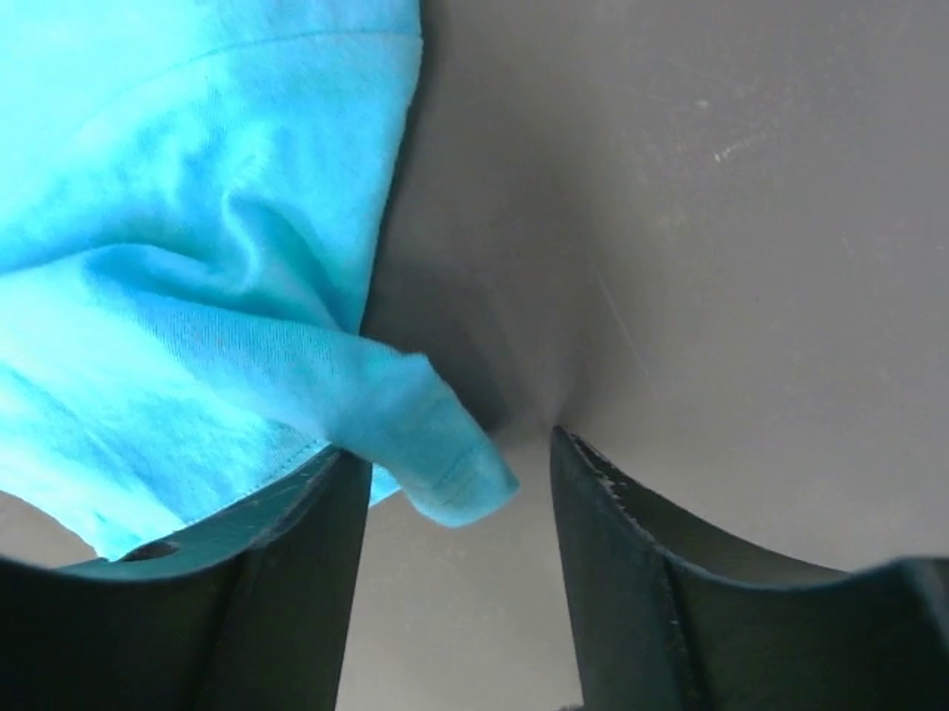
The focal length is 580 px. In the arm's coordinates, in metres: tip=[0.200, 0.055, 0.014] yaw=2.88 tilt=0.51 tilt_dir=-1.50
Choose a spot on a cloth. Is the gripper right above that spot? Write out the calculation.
Cloth: at (199, 151)
Spot straight below the gripper: (459, 439)
Error right in the image ≈ -0.057 m
Error up in the image ≈ 0.070 m
Image right, in the arm's axes = (cos(yaw), sin(yaw)) = (cos(2.88), sin(2.88)) = (-0.966, 0.259)
Image up, in the arm's axes = (-sin(yaw), cos(yaw)) = (-0.259, -0.966)
Move = error right × image right + error up × image up = -0.057 × (-0.966, 0.259) + 0.070 × (-0.259, -0.966) = (0.037, -0.082) m
New position = tip + move = (0.200, 0.055) + (0.037, -0.082) = (0.237, -0.027) m
Distance to move = √(0.037² + (-0.082)²) = 0.090 m
Lined up (within 0.02 m)? 0.090 ≥ 0.02, so no
